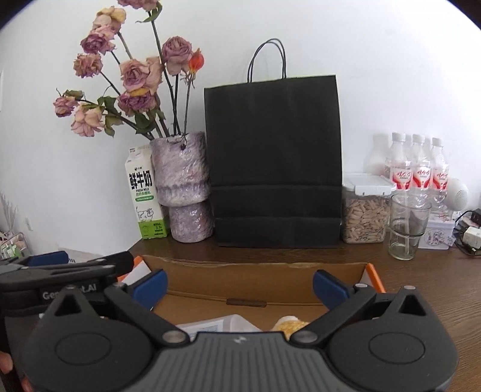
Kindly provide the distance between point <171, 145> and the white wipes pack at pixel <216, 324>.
It comes to 356 mm.
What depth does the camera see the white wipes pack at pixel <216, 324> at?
Looks like 168 mm.
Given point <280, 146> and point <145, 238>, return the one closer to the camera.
Point <280, 146>, it seems.
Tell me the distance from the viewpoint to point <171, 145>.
I'd say 413 mm.
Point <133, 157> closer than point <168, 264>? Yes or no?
no
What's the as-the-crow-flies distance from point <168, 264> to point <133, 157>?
About 315 mm.
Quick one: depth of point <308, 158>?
Approximately 375 mm.
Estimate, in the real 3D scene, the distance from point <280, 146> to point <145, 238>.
Roughly 405 mm.
